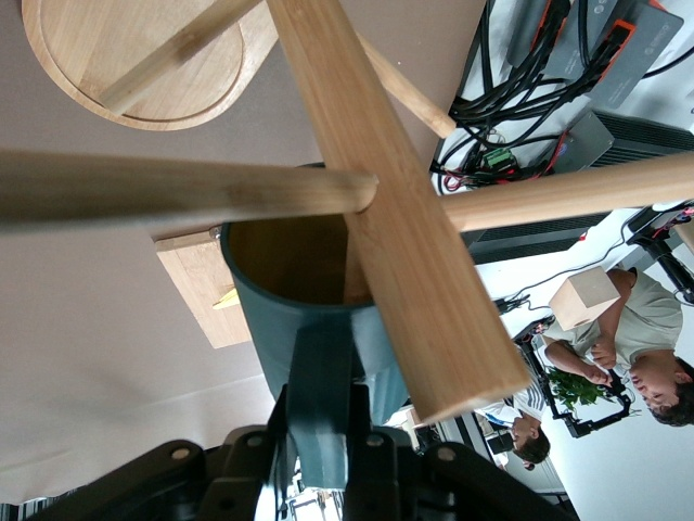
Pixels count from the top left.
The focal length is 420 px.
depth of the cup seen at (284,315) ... 13.0cm.
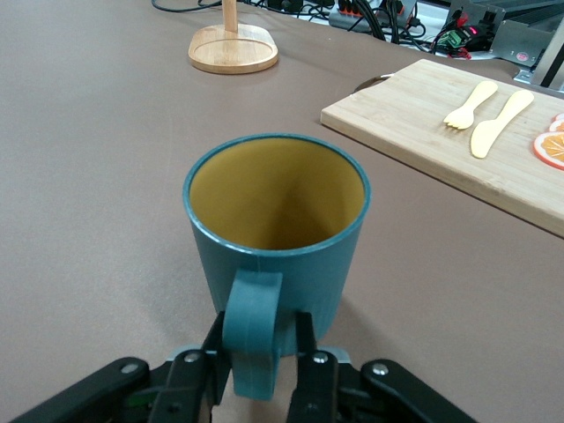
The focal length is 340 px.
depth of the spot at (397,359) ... 19.4cm.
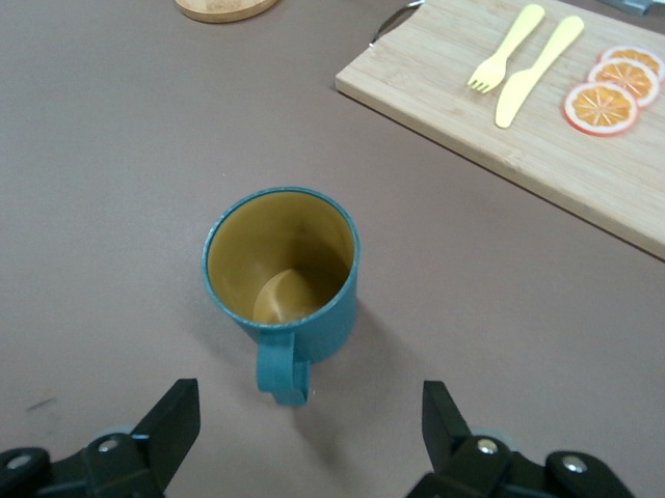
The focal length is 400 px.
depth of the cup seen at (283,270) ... 30.5cm.
